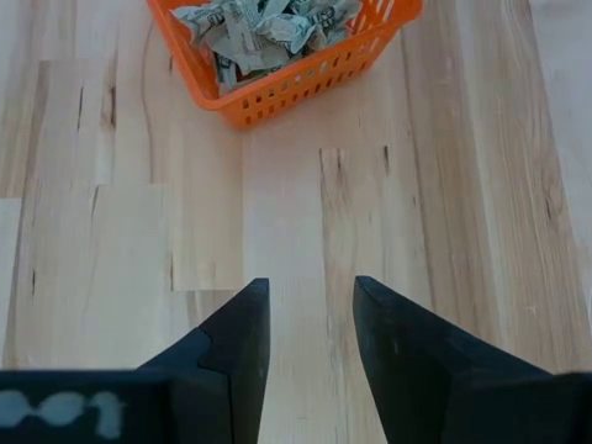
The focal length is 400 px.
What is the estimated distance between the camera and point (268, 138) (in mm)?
232

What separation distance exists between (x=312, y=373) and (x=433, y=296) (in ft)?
0.24

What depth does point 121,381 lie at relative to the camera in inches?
1.33

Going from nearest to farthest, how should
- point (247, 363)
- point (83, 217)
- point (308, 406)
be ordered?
point (247, 363) → point (308, 406) → point (83, 217)

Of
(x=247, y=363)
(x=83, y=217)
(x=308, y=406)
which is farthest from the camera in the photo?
(x=83, y=217)

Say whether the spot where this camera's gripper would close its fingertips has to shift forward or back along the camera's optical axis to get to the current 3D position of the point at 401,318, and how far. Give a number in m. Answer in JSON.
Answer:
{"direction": "back", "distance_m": 0.030}

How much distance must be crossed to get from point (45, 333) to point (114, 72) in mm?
160

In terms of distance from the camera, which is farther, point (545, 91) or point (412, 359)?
point (545, 91)

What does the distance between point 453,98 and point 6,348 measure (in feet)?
0.94

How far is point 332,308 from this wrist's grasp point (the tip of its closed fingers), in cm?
10.3

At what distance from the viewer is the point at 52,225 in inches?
8.78

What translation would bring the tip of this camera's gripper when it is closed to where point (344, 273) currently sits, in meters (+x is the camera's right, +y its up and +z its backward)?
(0.020, -0.007, -0.104)

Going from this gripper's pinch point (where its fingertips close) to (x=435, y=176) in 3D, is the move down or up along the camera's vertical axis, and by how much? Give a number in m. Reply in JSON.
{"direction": "up", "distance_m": 0.045}

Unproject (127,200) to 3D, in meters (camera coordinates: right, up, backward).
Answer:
(-0.097, 0.012, -0.225)

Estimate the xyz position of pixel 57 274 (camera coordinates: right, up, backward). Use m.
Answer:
(-0.134, -0.029, -0.217)

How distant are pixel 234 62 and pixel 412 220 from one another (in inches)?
5.16

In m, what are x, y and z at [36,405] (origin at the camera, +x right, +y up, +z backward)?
(-0.023, -0.016, -0.034)

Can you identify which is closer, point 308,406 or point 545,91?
point 308,406

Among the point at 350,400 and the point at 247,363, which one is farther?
the point at 350,400

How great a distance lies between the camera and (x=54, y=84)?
0.24 metres

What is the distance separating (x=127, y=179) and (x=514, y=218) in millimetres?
216

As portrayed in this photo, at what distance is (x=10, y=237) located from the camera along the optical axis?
0.22 m

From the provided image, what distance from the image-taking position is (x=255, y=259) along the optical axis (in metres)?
0.22

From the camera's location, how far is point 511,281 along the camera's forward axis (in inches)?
8.27

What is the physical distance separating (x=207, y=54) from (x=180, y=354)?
206 millimetres

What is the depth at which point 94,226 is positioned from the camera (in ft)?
0.73

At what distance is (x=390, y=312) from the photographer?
3.24 inches
